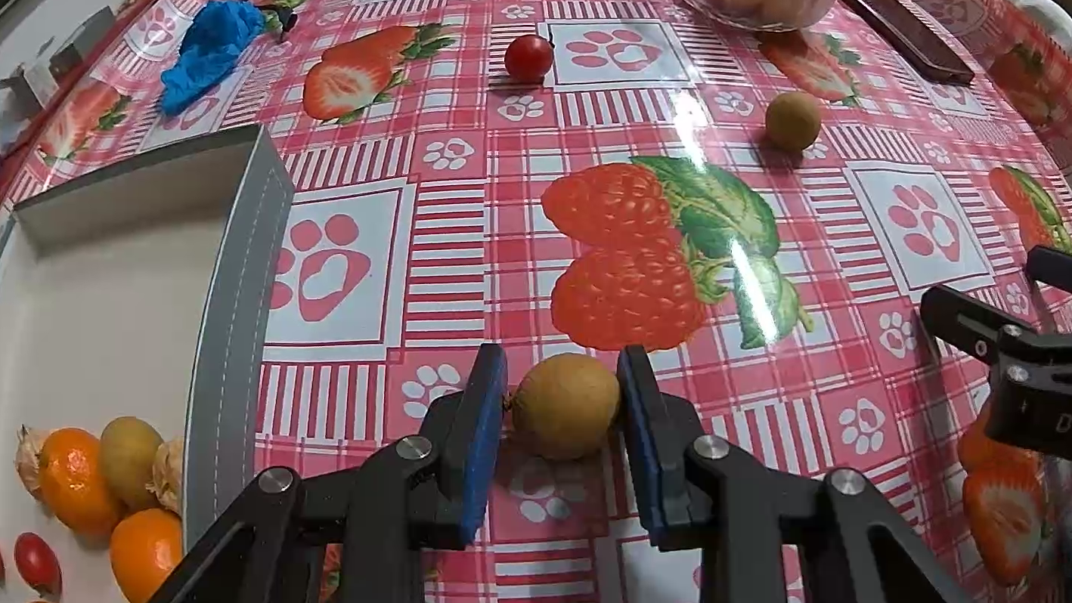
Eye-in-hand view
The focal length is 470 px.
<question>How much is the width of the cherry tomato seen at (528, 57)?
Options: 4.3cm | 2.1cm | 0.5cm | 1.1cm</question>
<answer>2.1cm</answer>
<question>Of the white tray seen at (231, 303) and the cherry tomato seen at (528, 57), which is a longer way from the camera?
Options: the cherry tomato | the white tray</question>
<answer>the cherry tomato</answer>
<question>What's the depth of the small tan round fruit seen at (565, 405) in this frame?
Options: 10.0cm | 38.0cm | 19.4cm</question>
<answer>10.0cm</answer>
